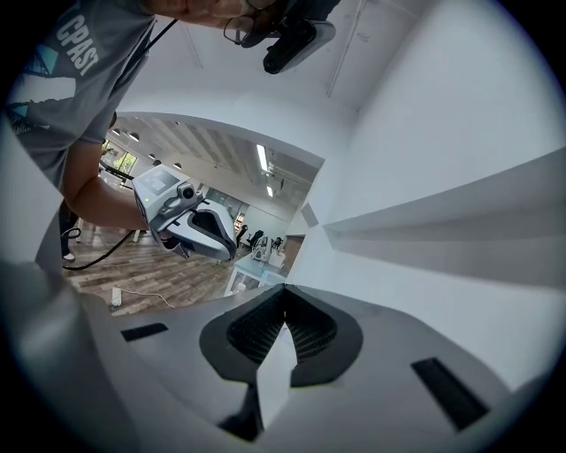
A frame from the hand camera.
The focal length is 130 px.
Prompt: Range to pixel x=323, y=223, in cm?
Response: Approximately 104.2 cm.

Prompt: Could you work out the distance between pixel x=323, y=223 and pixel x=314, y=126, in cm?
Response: It comes to 106.0 cm.

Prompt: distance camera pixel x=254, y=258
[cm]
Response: The depth is 204.4 cm.

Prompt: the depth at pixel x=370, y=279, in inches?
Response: Around 19.8 in.

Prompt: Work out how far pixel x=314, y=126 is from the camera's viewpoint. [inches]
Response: About 48.9 in.

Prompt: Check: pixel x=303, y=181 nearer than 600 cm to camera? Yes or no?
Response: Yes.

